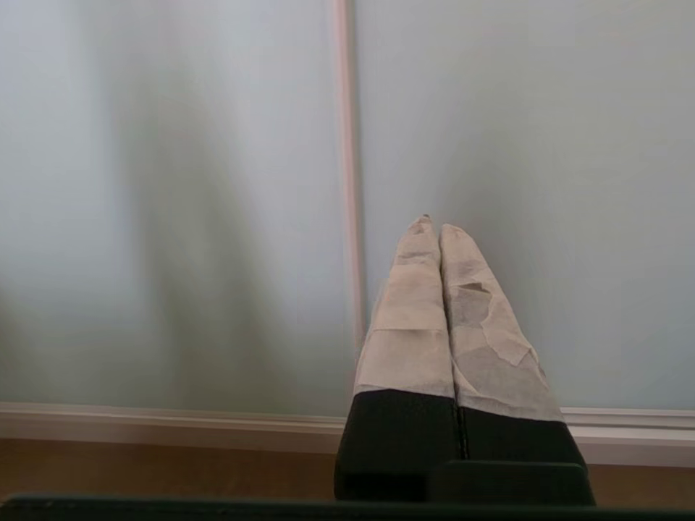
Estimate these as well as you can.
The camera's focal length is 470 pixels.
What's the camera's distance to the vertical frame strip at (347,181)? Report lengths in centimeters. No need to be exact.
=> 68 cm
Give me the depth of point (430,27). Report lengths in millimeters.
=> 569 mm
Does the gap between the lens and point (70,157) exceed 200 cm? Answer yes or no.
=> no
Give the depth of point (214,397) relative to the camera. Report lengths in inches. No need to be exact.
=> 37 in
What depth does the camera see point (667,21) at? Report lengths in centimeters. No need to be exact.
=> 52 cm
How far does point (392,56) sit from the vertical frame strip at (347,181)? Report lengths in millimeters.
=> 180 mm
